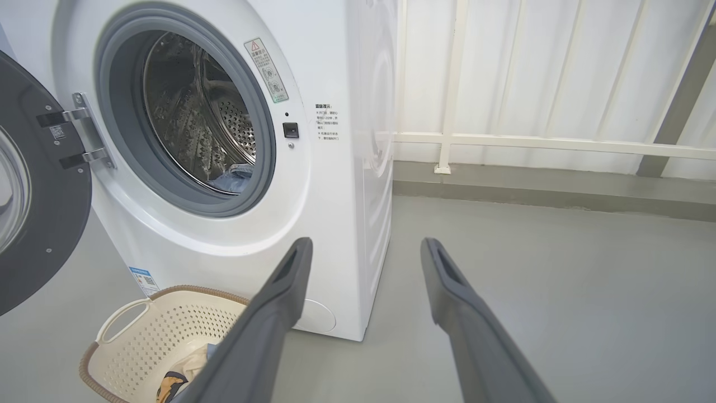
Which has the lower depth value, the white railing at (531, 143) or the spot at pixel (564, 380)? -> the spot at pixel (564, 380)
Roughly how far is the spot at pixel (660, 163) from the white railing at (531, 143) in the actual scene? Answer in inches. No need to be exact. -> 23 in
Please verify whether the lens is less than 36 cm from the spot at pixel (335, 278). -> no
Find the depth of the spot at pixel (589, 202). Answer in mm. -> 959 mm
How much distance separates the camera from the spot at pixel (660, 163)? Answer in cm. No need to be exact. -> 104 cm
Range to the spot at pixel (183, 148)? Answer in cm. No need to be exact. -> 59 cm
